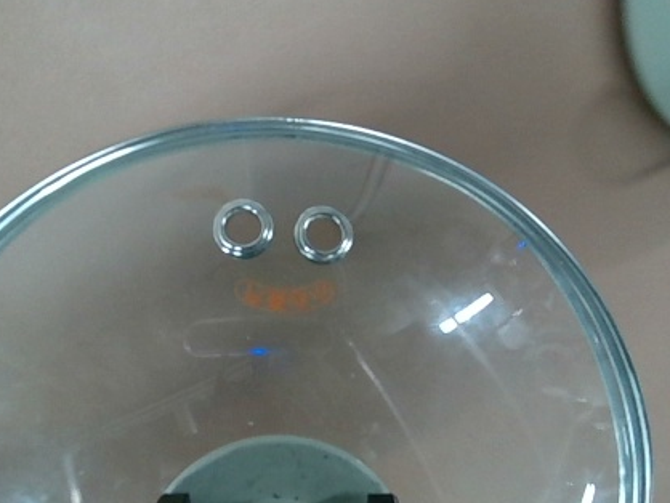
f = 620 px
Relative to the camera, is the spot at [648, 47] farther off than the spot at [178, 135]? Answer in JSON. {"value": true}
How far away from the viewer does the spot at [2, 132] sit (cm)? No need to be exact. Answer in JSON. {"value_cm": 37}
depth of the spot at [353, 462]
(in cm) No need to be exact. Answer in JSON. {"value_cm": 16}
Need the closer of the spot at [93, 104] and the spot at [36, 439] to the camera. Answer in JSON. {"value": "spot at [36, 439]"}
If I'm looking through this camera, how far away is the spot at [85, 502] (cm)? No need to be exact. Answer in JSON. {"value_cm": 20}
I'd like to know the distance between the spot at [2, 132] and the spot at [93, 104]. (in cm) No need to be exact. Answer in JSON. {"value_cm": 6}
